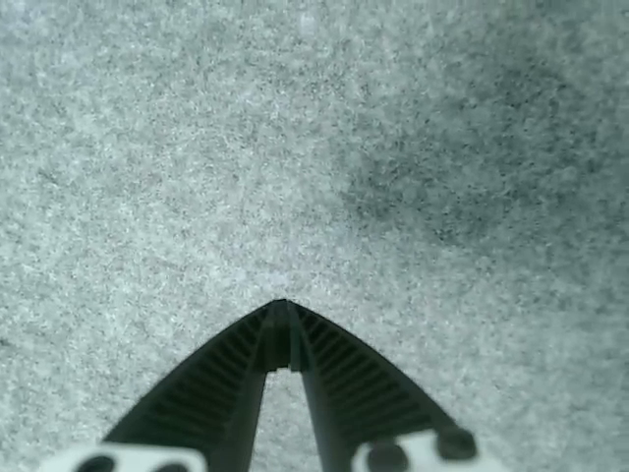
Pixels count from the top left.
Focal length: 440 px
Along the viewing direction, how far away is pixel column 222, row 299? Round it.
18 cm.
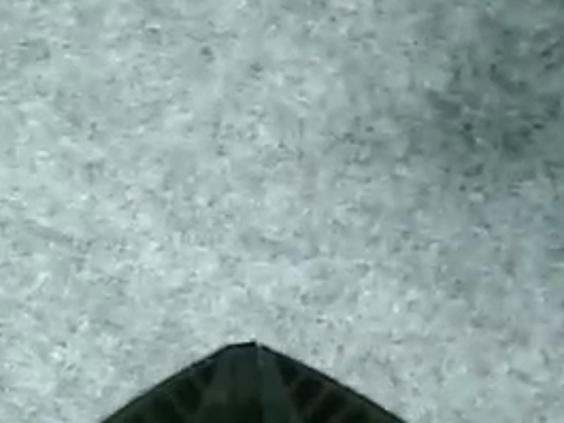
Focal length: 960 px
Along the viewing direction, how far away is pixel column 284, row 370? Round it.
12 cm.
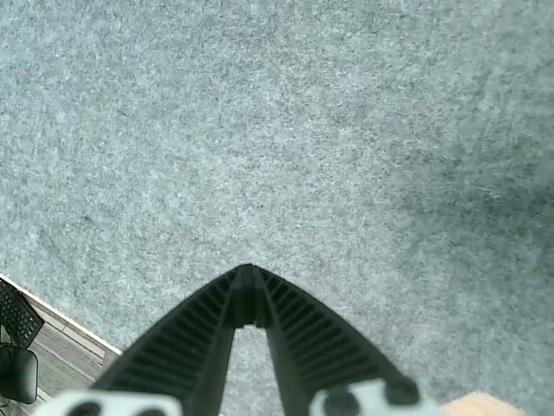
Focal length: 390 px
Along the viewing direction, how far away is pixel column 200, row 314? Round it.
11 cm.
